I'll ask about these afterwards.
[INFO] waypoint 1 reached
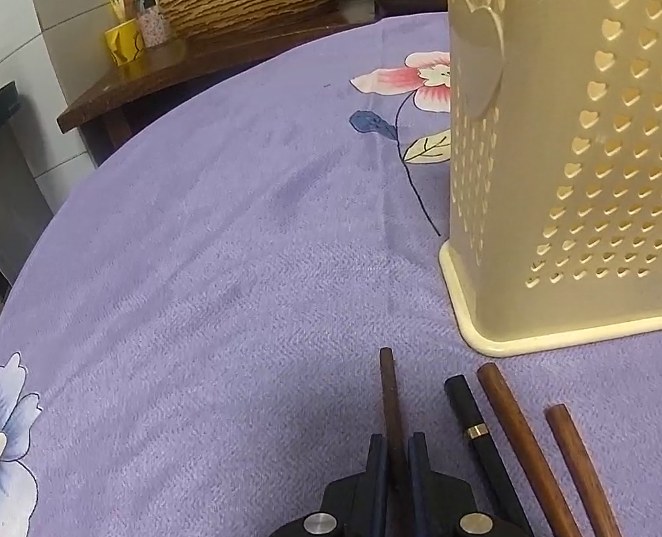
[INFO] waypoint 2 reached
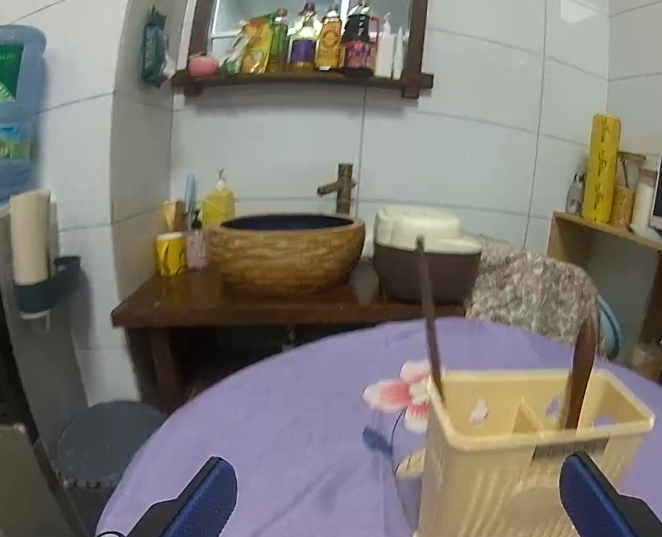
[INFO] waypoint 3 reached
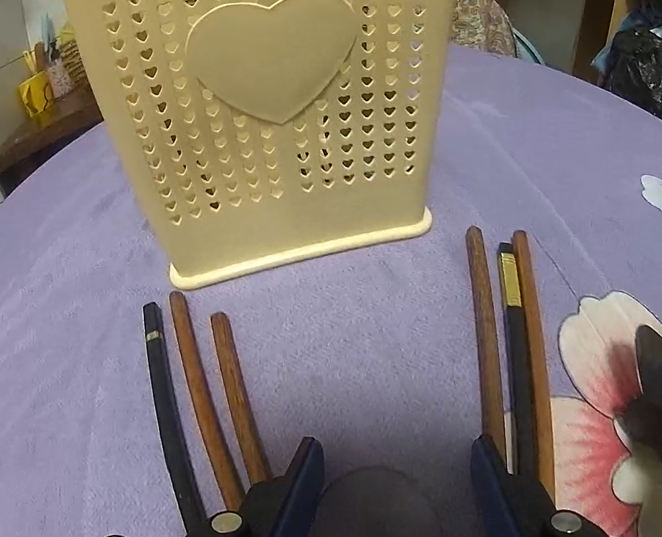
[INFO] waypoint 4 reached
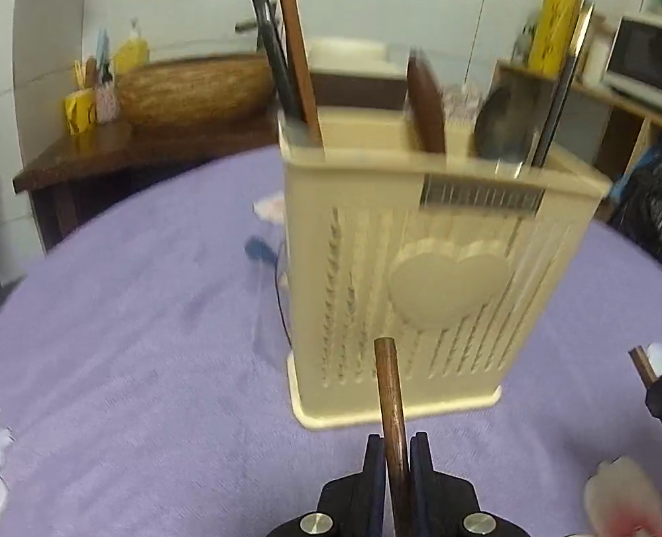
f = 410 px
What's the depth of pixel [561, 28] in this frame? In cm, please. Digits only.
90.5
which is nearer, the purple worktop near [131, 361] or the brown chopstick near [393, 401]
brown chopstick
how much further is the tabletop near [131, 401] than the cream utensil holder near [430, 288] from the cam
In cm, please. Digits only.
5.4
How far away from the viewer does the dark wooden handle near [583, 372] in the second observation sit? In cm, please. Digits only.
23.1
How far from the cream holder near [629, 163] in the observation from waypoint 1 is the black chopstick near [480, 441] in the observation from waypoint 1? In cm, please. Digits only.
9.2
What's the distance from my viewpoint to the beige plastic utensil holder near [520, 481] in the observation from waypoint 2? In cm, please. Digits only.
18.6
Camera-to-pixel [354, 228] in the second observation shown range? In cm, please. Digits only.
91.7
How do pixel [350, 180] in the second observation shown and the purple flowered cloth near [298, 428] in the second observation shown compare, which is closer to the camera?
purple flowered cloth near [298, 428] in the second observation shown
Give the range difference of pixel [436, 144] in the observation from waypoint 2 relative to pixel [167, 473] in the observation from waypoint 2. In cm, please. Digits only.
87.4
